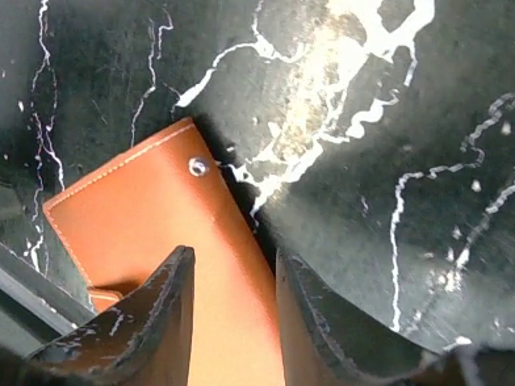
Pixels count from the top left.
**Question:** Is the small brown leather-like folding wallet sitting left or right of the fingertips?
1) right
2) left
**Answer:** 2

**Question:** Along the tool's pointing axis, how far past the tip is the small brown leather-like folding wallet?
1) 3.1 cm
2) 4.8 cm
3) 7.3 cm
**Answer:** 1

